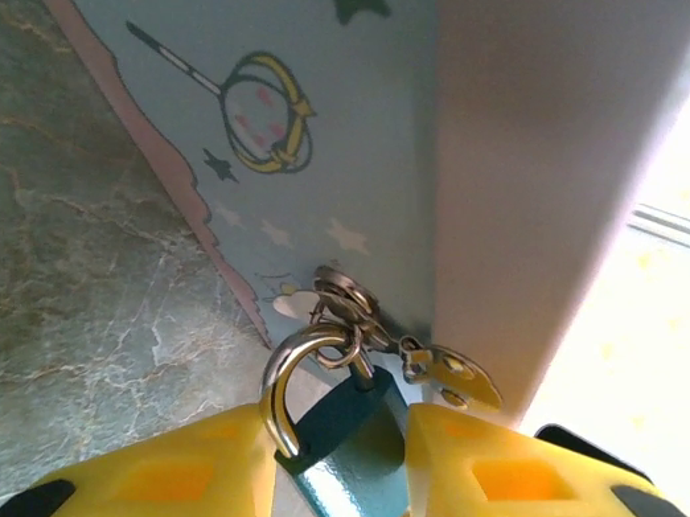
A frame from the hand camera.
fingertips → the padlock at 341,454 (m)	0.005
